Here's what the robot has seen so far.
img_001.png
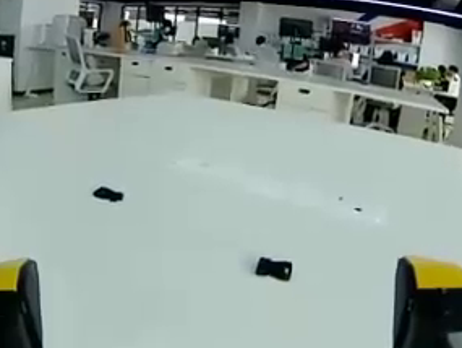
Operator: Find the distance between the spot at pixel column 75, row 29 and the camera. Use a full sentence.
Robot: Along the camera's viewing axis, the spot at pixel column 75, row 29 is 3.3 metres out.
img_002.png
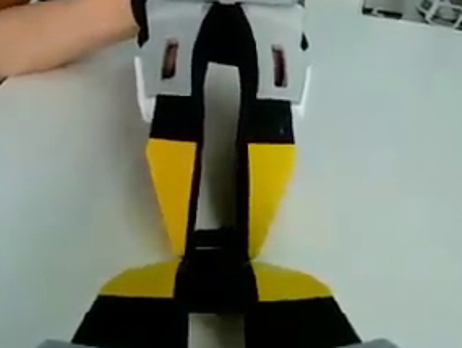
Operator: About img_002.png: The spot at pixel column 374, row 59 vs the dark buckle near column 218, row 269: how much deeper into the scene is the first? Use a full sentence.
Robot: From the camera, the spot at pixel column 374, row 59 is more distant than the dark buckle near column 218, row 269 by 0.2 metres.
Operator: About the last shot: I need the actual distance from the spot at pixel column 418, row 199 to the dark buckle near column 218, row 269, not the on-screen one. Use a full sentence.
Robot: A string stretched from the spot at pixel column 418, row 199 to the dark buckle near column 218, row 269 would measure 0.1 metres.
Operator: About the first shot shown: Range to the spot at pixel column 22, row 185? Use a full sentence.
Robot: Judging by eye, the spot at pixel column 22, row 185 is 0.3 metres from the camera.
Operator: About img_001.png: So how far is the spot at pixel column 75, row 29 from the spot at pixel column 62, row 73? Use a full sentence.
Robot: Going straight from the spot at pixel column 75, row 29 to the spot at pixel column 62, row 73 covers 0.5 metres.
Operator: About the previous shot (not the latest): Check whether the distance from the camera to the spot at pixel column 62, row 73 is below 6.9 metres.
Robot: Yes.
